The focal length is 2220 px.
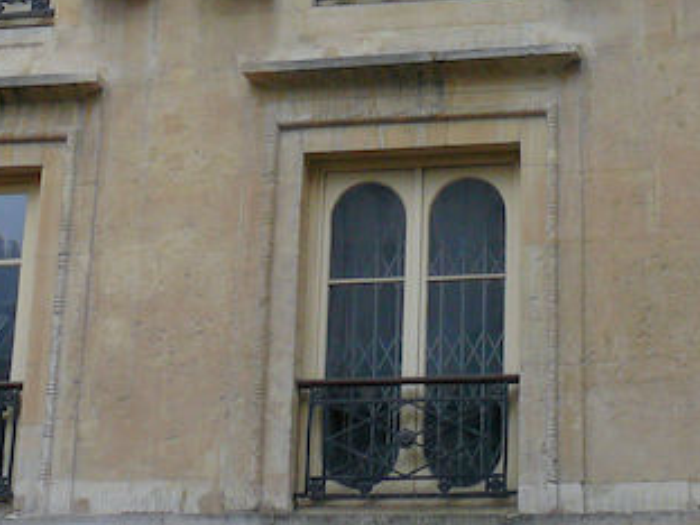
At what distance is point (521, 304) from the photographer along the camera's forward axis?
472 inches

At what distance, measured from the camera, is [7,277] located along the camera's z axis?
1297cm

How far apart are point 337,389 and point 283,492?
25.2 inches

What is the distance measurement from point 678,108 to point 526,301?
135 centimetres

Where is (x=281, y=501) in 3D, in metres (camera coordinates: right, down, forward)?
(-0.37, 1.27, 11.95)

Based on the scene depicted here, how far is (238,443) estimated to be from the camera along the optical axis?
12.1 metres

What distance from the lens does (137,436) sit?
40.3ft

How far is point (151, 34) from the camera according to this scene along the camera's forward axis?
13.0 metres

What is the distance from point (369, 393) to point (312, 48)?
2052mm

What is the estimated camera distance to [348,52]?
41.4 feet

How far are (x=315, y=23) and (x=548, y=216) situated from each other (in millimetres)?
1864

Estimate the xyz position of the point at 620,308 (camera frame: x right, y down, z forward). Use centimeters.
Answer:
(143, 24, 1181)

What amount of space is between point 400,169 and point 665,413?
6.99ft

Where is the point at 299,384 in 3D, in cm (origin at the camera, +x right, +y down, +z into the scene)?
(-28, 67, 1221)

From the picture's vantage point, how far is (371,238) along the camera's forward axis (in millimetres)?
12541

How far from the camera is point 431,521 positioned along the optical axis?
1144 cm

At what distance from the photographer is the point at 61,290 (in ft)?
41.4

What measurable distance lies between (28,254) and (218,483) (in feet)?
6.21
